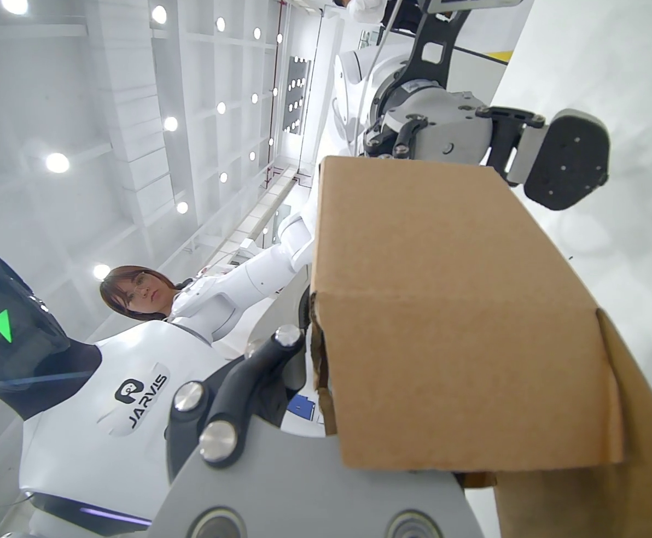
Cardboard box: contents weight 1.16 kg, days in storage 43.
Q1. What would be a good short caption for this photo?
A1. A white robot handling a cardboard box

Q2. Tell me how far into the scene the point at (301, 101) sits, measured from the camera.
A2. Roughly 605 centimetres.

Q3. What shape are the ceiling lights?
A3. The ceiling lights look round.

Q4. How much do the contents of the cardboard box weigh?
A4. 1.16 kg

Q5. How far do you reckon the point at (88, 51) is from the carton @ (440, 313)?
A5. Around 472 centimetres, point to point.

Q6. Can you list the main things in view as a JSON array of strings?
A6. ["cardboard box", "white robot", "robot grippers", "person", "ceiling lights"]

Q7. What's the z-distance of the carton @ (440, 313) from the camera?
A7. 6 centimetres, roughly.

